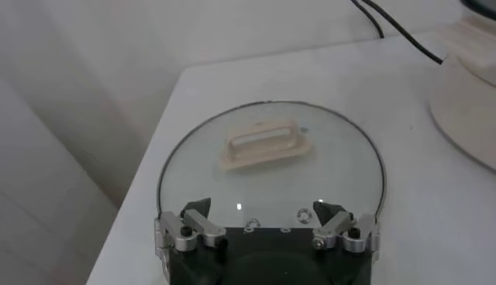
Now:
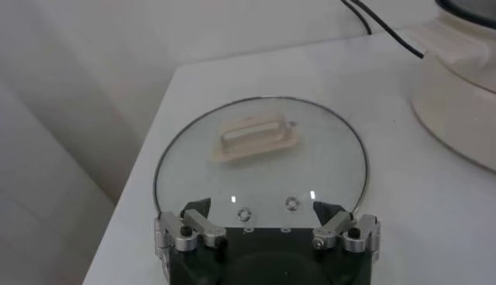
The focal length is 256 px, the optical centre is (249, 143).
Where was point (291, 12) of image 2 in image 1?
[301, 15]
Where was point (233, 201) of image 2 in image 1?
[239, 209]
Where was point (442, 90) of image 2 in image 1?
[466, 97]
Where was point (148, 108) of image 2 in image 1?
[153, 111]
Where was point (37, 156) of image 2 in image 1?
[40, 158]
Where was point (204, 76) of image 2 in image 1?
[211, 79]
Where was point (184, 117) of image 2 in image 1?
[190, 121]
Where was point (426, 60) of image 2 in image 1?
[446, 65]
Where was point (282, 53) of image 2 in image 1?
[291, 57]
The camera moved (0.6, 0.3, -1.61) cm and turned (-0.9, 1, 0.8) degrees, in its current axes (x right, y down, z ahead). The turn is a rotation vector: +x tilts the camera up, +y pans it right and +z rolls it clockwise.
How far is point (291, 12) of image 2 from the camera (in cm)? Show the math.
Same point in image 1: (301, 15)
Lens distortion: small
Corrected for the turn = (301, 15) rotated by (0.9, -1, -0.8) degrees = (295, 10)
Shift in x = 295 - 291 = 4 px, too small to triangulate
Depth by eye: about 54.1 cm
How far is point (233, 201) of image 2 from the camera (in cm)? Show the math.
Same point in image 1: (239, 209)
Lens distortion: small
Corrected for the turn = (239, 209) rotated by (0.9, -1, -0.8) degrees = (235, 205)
Shift in y = 205 - 201 = 4 px, too small to triangulate
Depth by eye: about 30.0 cm
